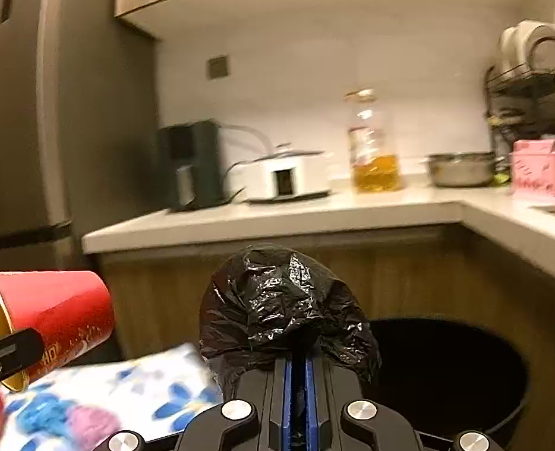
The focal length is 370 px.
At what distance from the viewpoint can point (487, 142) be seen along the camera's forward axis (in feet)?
3.98

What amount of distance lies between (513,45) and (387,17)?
51.9 centimetres

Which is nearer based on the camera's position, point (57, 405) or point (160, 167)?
point (57, 405)

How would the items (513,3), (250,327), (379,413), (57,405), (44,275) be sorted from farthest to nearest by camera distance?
(513,3), (57,405), (44,275), (250,327), (379,413)

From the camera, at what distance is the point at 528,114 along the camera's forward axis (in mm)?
1039

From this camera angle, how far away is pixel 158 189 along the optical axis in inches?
54.34

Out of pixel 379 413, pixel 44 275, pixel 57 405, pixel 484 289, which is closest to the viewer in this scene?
pixel 379 413

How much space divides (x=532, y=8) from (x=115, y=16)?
1551 mm

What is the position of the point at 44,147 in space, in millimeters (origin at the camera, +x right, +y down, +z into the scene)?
(-601, -211, 776)

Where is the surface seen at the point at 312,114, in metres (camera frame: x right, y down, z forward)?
(0.129, -0.417, 1.314)

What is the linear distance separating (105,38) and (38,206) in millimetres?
616

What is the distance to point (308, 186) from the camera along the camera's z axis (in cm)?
106.4

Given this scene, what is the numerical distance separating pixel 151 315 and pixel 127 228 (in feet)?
0.81

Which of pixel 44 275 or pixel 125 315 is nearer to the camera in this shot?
pixel 44 275

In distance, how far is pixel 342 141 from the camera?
130.8 centimetres

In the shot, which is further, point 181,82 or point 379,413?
point 181,82

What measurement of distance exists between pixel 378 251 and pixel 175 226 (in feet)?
1.60

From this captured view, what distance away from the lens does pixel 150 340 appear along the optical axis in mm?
958

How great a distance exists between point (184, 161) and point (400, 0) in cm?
102.0

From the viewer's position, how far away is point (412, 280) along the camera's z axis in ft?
2.63

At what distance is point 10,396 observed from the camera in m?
0.37

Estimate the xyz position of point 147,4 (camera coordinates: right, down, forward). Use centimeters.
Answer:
(-44.4, -75.1, 100.0)

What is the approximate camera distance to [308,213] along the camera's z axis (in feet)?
2.64
